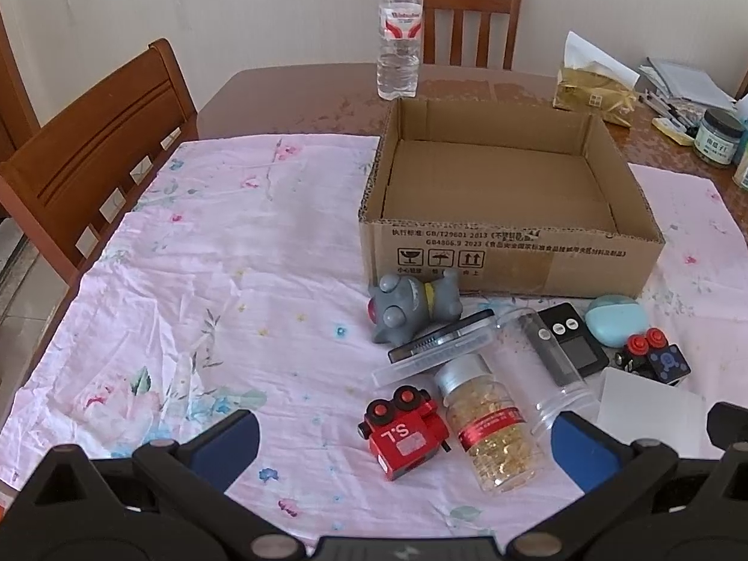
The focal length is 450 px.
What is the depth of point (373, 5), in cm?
114.8
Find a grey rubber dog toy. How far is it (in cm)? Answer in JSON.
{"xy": [403, 304], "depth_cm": 33.1}
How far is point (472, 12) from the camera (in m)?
1.118
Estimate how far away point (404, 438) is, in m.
0.273
